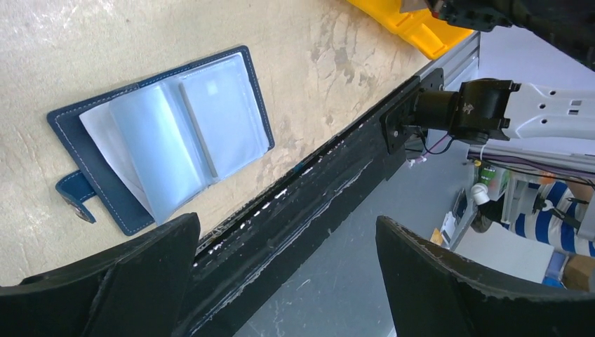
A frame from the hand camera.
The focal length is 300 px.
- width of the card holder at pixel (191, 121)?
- 10 cm
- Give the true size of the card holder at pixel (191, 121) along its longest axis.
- 17 cm
